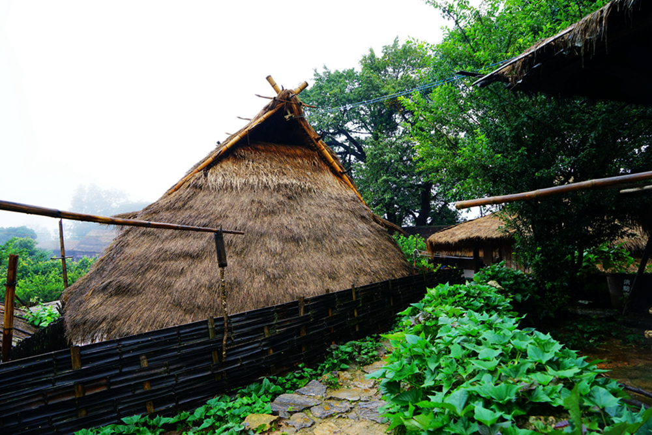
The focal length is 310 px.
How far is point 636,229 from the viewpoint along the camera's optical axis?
6906 mm

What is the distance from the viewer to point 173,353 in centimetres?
357

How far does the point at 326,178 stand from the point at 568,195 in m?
4.91

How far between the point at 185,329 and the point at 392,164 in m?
16.1

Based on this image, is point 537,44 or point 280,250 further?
point 280,250

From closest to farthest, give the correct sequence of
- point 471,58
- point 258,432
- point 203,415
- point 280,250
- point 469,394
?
1. point 469,394
2. point 258,432
3. point 203,415
4. point 280,250
5. point 471,58

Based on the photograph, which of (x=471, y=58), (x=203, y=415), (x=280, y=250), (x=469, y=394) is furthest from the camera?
(x=471, y=58)

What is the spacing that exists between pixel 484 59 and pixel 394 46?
1497 centimetres

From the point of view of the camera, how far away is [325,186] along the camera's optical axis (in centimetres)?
761

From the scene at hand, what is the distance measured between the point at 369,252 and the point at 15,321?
7430 mm

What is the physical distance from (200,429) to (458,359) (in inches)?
112

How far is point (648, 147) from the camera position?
16.5 ft

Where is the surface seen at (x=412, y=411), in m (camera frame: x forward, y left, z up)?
(1.58, -0.44, -0.99)

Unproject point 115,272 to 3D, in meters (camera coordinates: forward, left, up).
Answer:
(5.03, 3.41, -0.88)

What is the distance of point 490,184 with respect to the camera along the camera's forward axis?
611 cm

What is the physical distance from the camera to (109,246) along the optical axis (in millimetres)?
5832

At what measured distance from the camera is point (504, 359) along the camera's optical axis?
1623mm

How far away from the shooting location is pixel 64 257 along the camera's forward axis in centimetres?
655

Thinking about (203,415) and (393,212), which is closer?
(203,415)

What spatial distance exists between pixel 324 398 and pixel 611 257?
6764 millimetres

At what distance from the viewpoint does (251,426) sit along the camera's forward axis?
301cm

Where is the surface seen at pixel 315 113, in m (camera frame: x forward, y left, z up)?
(21.66, 0.75, 7.26)

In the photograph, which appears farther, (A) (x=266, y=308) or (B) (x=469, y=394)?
(A) (x=266, y=308)
